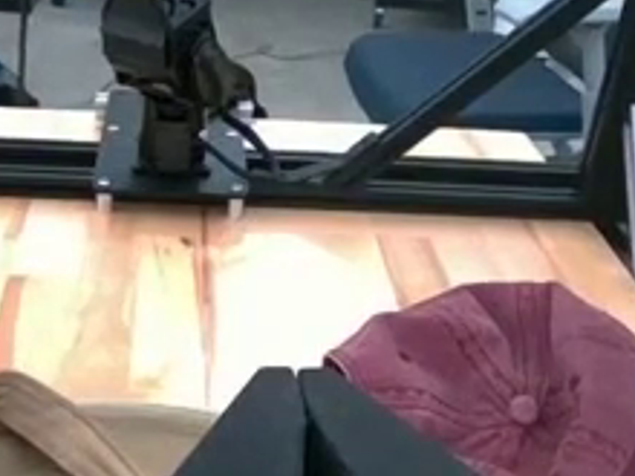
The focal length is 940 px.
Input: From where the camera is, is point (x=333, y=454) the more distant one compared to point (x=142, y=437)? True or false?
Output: False.
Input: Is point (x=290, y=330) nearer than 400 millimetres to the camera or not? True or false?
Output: False.
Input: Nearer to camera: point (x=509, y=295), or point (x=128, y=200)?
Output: Point (x=509, y=295).
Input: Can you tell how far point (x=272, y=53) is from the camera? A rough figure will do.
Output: 3845 millimetres.
